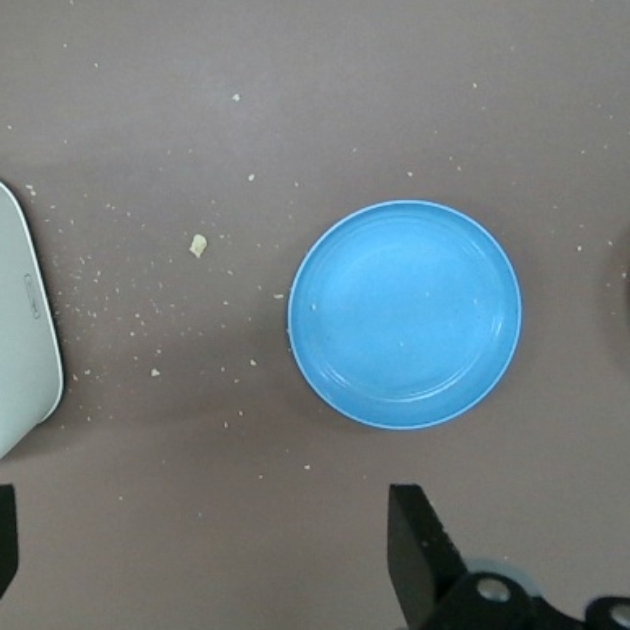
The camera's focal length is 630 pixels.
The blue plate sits 55 cm from the camera.
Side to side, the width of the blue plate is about 20 cm.
